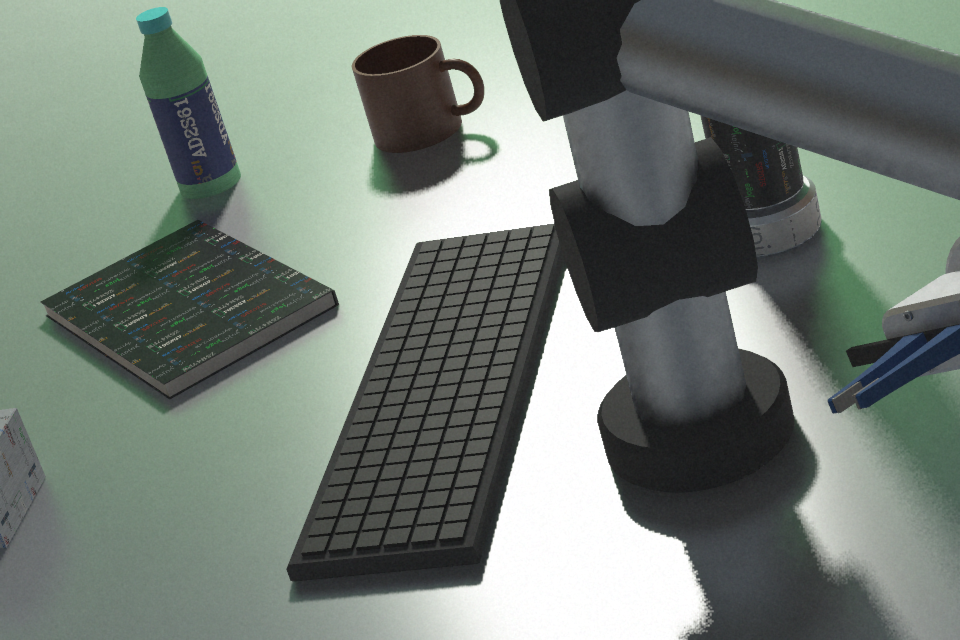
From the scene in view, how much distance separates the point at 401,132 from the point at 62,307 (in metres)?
0.350

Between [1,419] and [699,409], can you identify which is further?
[1,419]

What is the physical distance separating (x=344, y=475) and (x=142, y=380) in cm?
29.3

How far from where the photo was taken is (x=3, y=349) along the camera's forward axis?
1.805 meters

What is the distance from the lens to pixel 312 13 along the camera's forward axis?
233.2cm

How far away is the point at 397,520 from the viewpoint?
1401 millimetres

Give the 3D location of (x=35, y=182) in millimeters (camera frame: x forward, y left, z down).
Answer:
(2110, 440, -136)

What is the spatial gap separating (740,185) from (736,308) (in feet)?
0.323

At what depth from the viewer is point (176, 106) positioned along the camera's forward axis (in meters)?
1.928

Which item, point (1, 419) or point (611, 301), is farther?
point (1, 419)

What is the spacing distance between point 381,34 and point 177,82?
0.360 meters

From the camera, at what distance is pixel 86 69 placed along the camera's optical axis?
2358 mm

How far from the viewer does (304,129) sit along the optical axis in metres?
2.055

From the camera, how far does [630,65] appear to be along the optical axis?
4.006 ft

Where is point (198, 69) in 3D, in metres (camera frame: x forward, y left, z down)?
(1.930, 0.255, -0.227)

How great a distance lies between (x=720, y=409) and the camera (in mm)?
1376

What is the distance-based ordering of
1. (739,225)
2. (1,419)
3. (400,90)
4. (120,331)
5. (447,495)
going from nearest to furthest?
(739,225) < (447,495) < (1,419) < (120,331) < (400,90)
